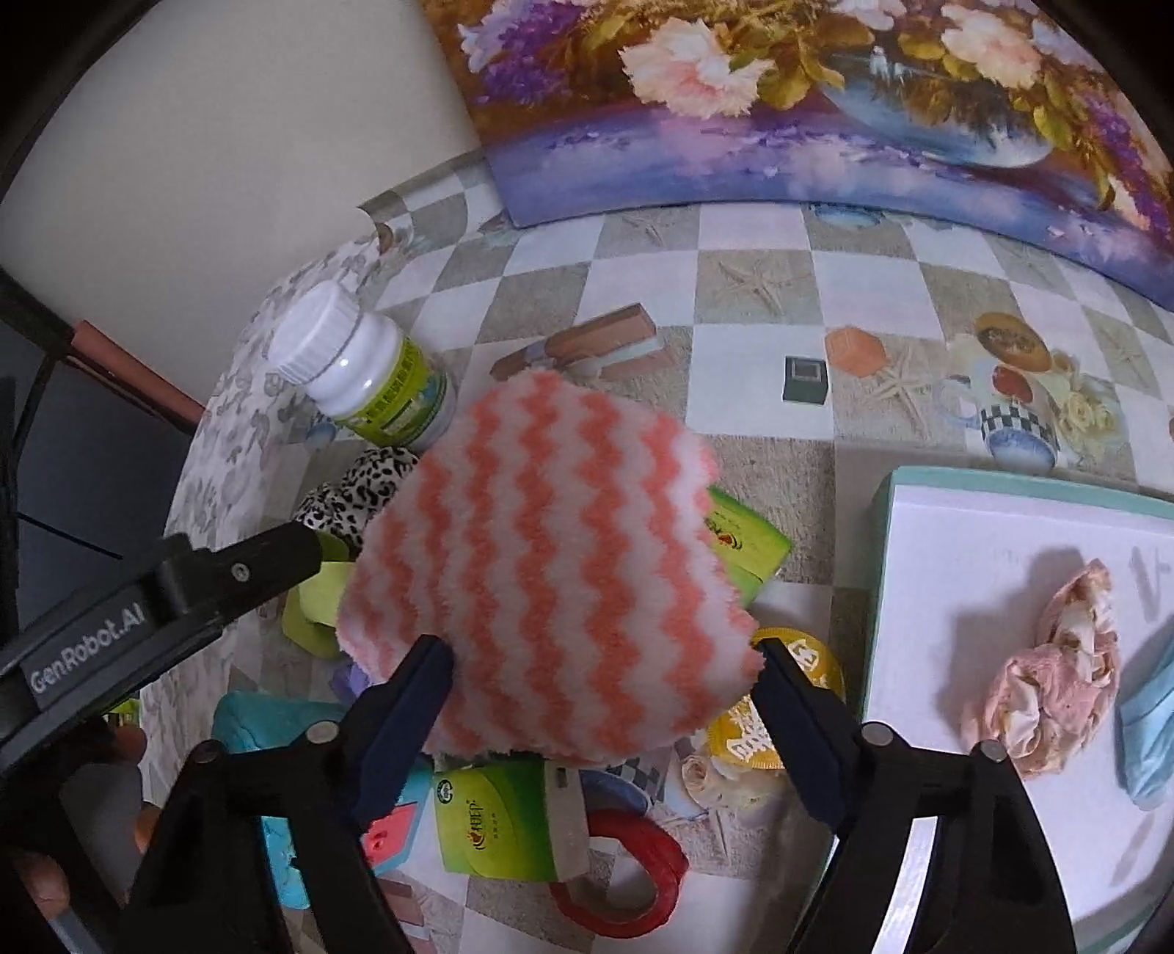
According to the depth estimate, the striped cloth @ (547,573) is 10 centimetres from the camera.
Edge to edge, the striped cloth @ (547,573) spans 9 centimetres.
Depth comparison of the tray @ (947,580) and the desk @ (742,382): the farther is the desk.
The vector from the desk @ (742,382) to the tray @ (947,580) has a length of 12 centimetres.
